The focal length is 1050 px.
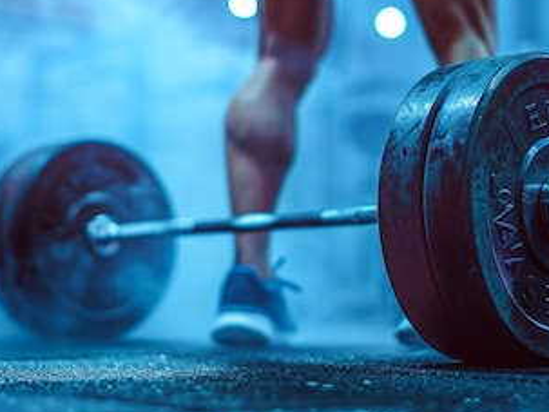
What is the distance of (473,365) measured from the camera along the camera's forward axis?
4.39 feet

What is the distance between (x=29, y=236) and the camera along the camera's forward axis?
2382 millimetres

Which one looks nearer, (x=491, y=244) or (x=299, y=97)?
(x=491, y=244)

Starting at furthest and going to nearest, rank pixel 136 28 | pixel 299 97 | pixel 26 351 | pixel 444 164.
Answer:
1. pixel 136 28
2. pixel 299 97
3. pixel 26 351
4. pixel 444 164

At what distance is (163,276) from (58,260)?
0.87 feet

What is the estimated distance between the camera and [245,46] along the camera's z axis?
3975 mm

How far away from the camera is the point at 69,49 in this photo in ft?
13.4

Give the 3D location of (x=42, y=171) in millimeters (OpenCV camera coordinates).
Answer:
(-526, -78, 2391)

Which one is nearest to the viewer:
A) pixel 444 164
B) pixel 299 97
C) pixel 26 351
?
pixel 444 164

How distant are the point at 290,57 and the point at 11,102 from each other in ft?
7.27

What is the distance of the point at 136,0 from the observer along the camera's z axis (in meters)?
3.61

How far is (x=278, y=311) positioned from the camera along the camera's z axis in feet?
6.46

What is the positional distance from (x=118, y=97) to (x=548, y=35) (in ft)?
6.39

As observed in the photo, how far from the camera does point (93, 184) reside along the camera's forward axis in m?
2.47

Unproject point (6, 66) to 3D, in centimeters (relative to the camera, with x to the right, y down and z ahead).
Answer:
(-100, -52, 396)

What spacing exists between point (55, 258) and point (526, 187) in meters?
1.38

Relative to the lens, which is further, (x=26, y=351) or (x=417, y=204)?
(x=26, y=351)

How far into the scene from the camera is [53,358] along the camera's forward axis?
1539mm

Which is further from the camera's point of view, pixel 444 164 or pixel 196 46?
pixel 196 46

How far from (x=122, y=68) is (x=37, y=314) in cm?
182

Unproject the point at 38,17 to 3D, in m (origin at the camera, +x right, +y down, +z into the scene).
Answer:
(-0.87, -0.70, 3.93)

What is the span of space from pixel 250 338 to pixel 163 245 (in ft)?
2.19

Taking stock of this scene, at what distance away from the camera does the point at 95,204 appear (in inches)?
95.5
